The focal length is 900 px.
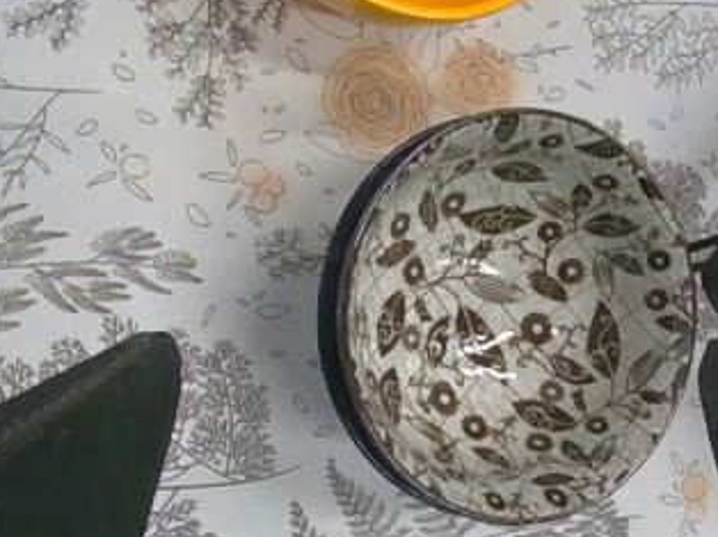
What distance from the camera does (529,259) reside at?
297 mm

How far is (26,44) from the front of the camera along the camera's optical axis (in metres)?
0.28

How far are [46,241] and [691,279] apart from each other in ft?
0.64

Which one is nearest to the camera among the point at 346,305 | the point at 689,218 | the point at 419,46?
the point at 346,305

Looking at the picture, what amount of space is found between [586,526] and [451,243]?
0.13 m

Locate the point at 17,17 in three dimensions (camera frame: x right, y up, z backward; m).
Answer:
(-0.101, 0.075, -0.275)

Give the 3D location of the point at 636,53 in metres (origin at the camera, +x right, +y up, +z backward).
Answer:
(0.113, 0.087, -0.352)

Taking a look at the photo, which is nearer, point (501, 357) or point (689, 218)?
point (501, 357)

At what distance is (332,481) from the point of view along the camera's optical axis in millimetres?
300

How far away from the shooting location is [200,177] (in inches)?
11.44

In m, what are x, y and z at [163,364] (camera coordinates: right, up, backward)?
(-0.031, -0.015, -0.148)

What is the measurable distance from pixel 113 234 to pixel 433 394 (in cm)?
11.0

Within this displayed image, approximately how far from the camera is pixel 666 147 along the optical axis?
355mm

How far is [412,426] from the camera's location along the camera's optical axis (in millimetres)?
272

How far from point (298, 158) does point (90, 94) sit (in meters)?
0.07

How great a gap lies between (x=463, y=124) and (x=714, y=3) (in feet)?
0.64

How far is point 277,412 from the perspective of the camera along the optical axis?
29.5cm

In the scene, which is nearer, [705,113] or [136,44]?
[136,44]

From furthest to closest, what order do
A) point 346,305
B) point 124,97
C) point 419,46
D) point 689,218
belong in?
point 689,218 > point 419,46 > point 124,97 > point 346,305

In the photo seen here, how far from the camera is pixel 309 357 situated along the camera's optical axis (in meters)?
0.30

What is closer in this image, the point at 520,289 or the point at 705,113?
the point at 520,289

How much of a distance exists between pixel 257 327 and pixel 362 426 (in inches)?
2.94

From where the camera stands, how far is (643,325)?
0.921ft
